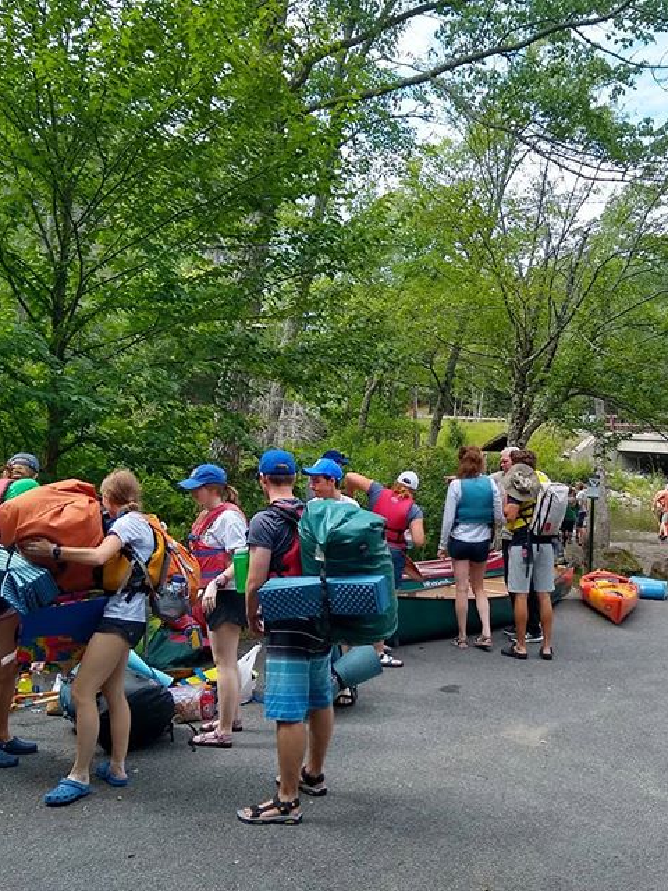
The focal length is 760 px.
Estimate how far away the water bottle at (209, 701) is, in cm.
490.4
